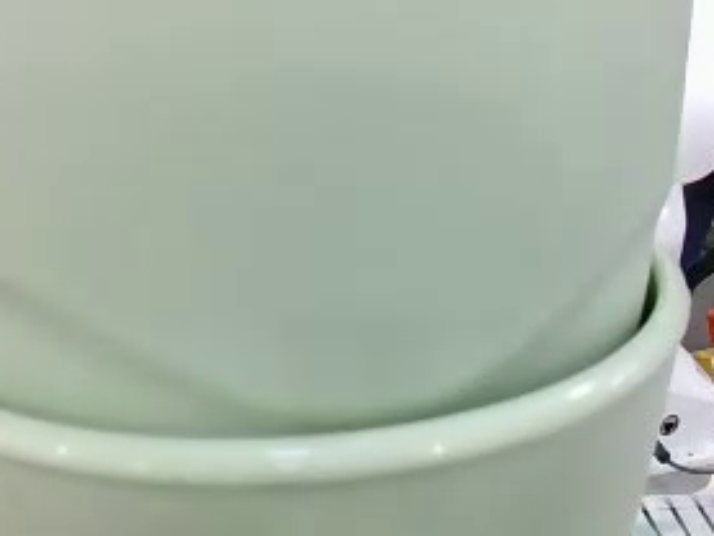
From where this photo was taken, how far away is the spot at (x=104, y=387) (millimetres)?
64mm.

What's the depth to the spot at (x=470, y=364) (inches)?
2.6in.

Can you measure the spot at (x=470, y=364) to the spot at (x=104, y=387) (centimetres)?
2.6cm.

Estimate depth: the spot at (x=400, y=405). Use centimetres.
6.6cm.

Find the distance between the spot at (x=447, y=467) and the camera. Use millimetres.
64mm.

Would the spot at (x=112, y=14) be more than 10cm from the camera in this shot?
Nope.

